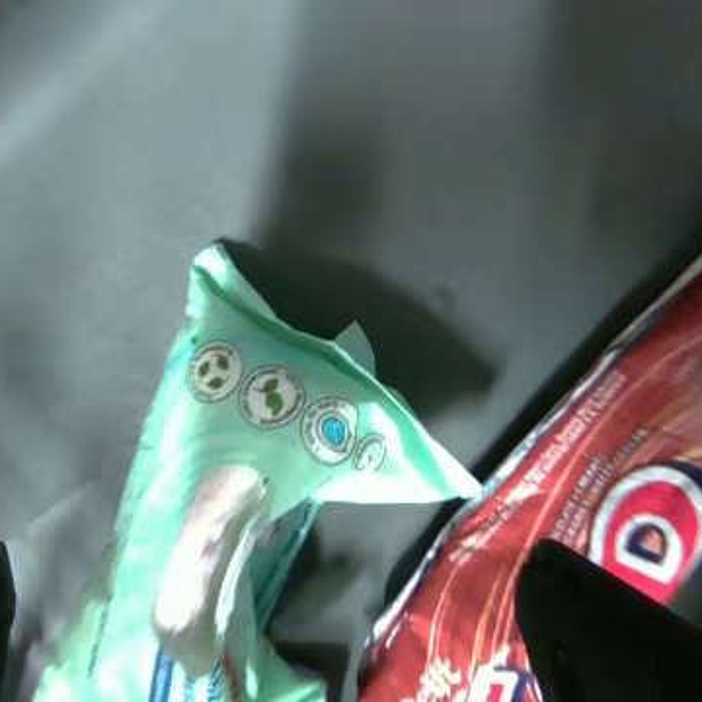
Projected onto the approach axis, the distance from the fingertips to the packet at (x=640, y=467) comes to 4.3 cm.
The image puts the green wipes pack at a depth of 13.2 cm.
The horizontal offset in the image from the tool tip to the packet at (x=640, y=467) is 8.4 cm right.
